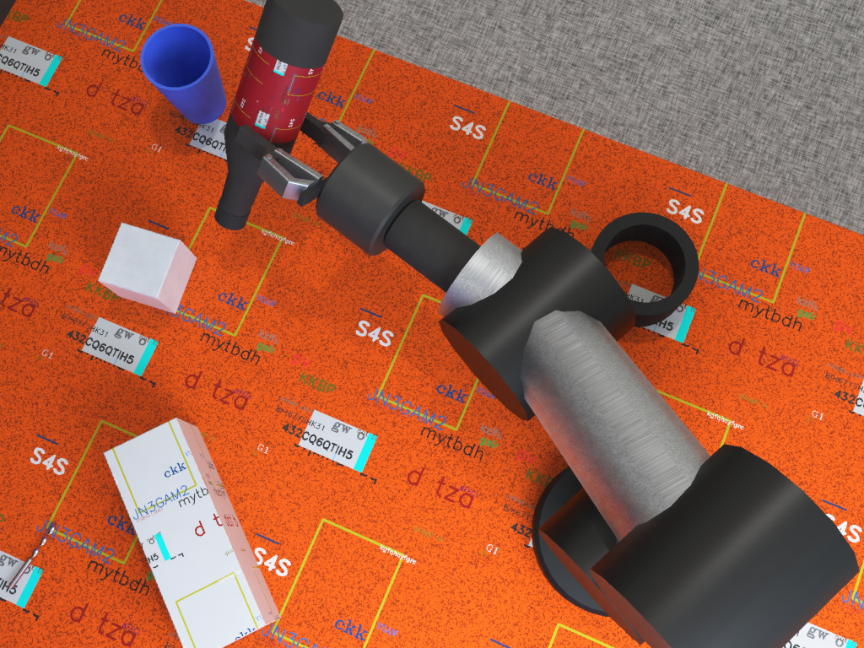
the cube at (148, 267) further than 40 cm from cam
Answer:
yes
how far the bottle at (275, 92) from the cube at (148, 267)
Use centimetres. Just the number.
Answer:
22.6
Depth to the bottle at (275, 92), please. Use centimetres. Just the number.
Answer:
74.8
